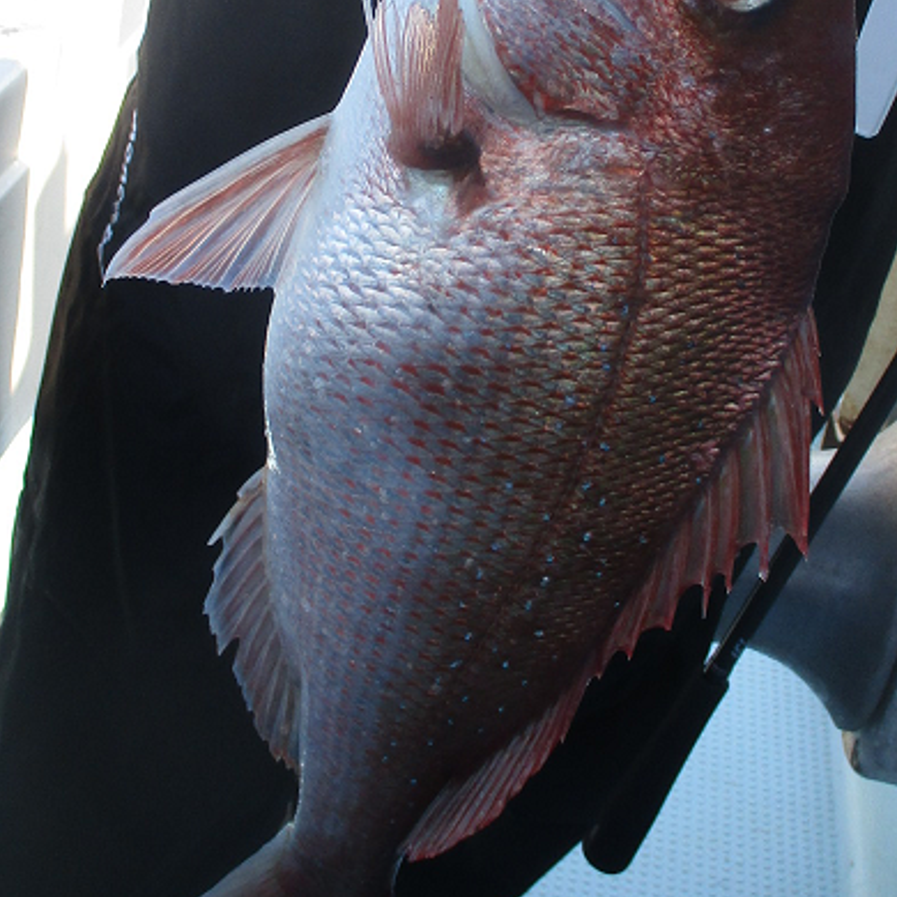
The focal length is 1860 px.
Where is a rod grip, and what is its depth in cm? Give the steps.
Position in the image: (654, 773)
Opposite edges: (594, 870), (716, 668)
Apparent size = √((716 − 594)² + (870 − 668)²) = 236 px
True size ≈ 11.0 cm
Distance = focal length × true size ÷ apparent size = 1860 × 11.0 ÷ 236 = 86.7 cm
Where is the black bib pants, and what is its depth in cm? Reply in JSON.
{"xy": [185, 419], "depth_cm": 87.6}
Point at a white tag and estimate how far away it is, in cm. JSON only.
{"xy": [895, 21], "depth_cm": 74.0}
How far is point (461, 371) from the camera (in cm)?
66.9
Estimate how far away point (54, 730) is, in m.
0.906
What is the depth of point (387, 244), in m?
0.676
